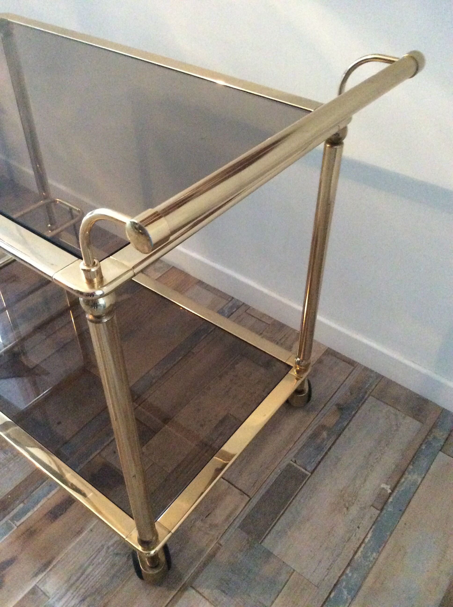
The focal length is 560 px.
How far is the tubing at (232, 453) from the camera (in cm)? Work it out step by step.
Edges: (295, 375), (165, 526)
Real span ≈ 34.3 cm
Span in the image = √((295 - 165)² + (526 - 375)²) = 199 px
Distance = focal length · real span / span in the image = 560 · 34.3 / 199 = 96.5 cm
